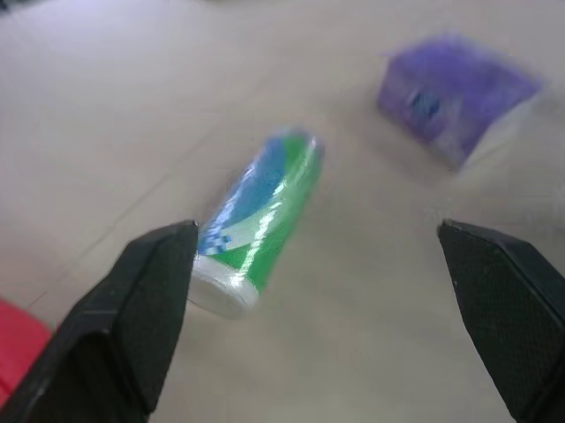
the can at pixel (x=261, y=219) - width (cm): 5
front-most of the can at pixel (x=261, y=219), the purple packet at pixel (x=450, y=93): can
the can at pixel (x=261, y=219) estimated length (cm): 14
